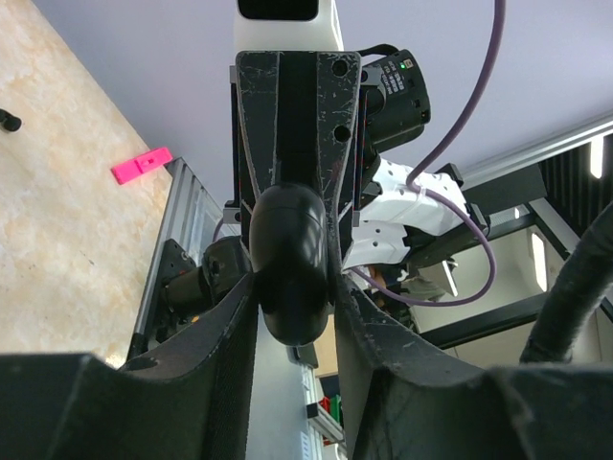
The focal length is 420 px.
**Does the camera see the surface at (47, 279) from a shorter distance than the surface at (471, 227)? True or false?**
true

**does the surface at (358, 359) sit closer to the lens than the surface at (89, 307) does
True or false?**
true

**Work out how far the surface at (358, 359) is from the surface at (89, 307). Report lengths in inches.**
16.6 inches

**Which object lies further away from the lens, the surface at (376, 328) or the surface at (536, 76)?**
the surface at (536, 76)

**Is distance camera to the surface at (500, 342) smaller than 200 inches? True or false?**
true

